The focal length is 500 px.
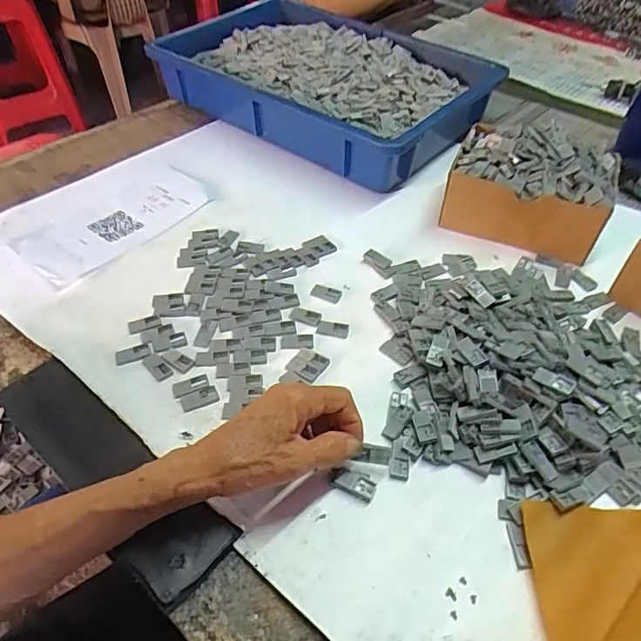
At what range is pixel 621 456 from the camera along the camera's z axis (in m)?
0.362

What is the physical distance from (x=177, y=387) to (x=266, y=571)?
16.3cm

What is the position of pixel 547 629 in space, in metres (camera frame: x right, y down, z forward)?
(0.133, 0.180, 0.293)

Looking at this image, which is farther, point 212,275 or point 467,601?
point 212,275

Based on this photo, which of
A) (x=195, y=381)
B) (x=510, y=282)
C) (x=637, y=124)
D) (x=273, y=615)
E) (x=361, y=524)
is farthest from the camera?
(x=637, y=124)

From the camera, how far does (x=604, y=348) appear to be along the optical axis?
0.426 m

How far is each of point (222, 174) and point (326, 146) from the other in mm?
139

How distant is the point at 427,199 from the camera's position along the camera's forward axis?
570 millimetres

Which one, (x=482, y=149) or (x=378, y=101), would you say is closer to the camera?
(x=482, y=149)

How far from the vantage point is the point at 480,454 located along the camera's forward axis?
0.362 meters

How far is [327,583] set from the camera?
0.303 m

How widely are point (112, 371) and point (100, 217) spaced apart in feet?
0.815

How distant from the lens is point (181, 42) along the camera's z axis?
2.505ft

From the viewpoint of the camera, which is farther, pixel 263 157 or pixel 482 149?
pixel 263 157

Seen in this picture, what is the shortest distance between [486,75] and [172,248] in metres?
0.470

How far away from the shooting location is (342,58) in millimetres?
665

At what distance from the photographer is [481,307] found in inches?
17.55

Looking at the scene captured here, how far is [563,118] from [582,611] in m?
0.711

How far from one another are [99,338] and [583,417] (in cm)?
39.4

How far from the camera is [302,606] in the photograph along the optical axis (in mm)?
293

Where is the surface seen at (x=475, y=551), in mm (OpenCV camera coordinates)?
(100, 150, 325)

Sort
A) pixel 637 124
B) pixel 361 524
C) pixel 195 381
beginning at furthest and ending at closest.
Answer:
pixel 637 124, pixel 195 381, pixel 361 524

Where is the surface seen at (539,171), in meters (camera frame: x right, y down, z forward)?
(0.217, -0.148, 0.497)
